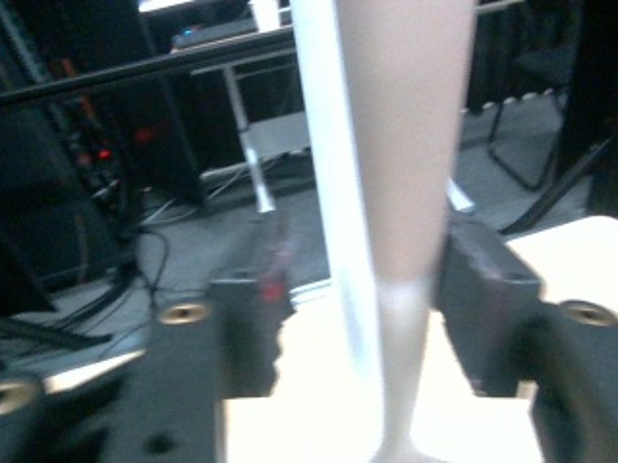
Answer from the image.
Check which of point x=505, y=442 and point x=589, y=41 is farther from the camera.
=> I think point x=589, y=41.
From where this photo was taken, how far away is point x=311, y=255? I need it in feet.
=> The depth is 5.1 ft.
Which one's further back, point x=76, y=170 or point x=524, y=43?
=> Point x=524, y=43, I'd say.
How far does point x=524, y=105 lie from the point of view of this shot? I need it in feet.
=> I'd estimate 8.0 ft.
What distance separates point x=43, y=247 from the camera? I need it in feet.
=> The depth is 4.9 ft.
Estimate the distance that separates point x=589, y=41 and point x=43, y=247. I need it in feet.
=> approx 6.0 ft
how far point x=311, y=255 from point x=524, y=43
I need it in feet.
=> Estimated: 5.6 ft.
